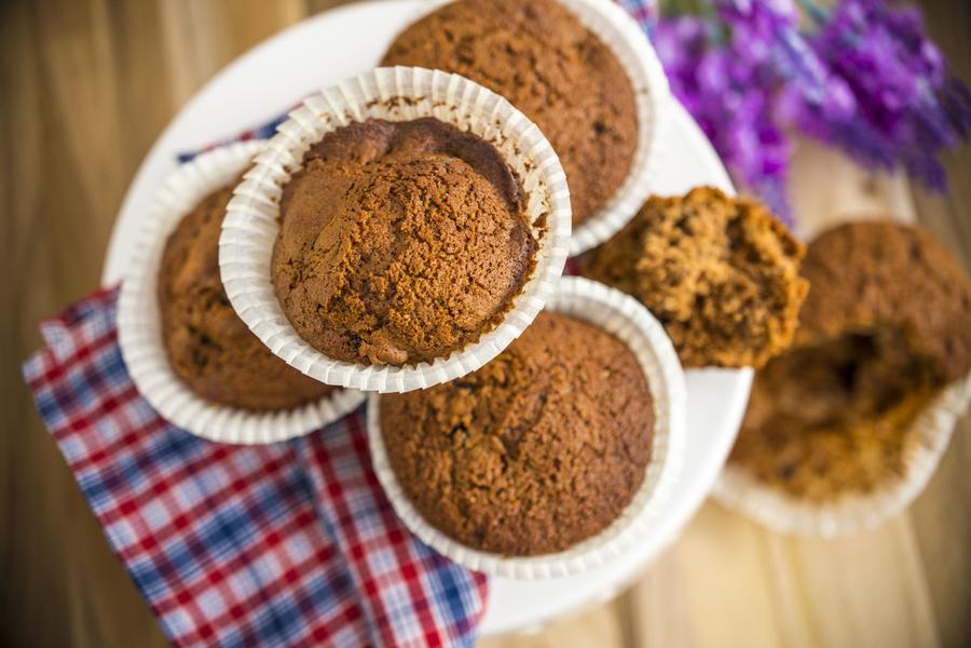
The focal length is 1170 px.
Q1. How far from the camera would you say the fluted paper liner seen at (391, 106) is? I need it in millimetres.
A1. 250 mm

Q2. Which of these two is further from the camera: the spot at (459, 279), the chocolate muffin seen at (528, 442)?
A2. The chocolate muffin seen at (528, 442)

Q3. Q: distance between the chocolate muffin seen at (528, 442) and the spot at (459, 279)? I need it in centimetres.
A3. 5.3 cm

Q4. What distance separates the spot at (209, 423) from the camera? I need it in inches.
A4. 11.1 in

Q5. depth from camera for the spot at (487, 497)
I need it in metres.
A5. 0.268 m

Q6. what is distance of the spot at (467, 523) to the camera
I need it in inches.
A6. 10.7 in

